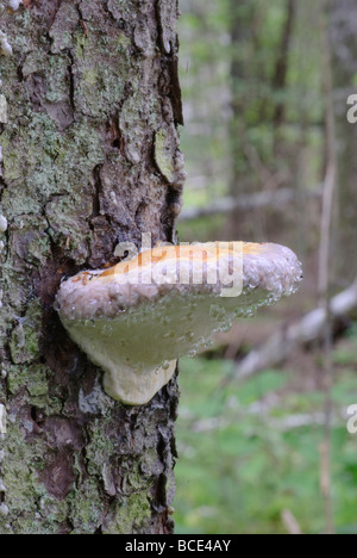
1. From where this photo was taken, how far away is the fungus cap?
0.441 meters.
